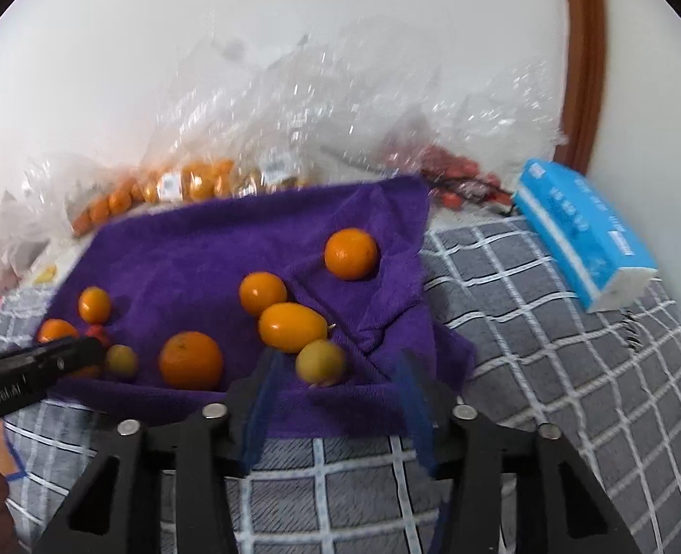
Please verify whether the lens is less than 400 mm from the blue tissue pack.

Yes

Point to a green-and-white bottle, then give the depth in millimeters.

I can't answer that: there isn't a green-and-white bottle in the photo.

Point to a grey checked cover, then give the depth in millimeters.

[551, 337], 167 mm

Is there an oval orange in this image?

Yes

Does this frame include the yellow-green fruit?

Yes

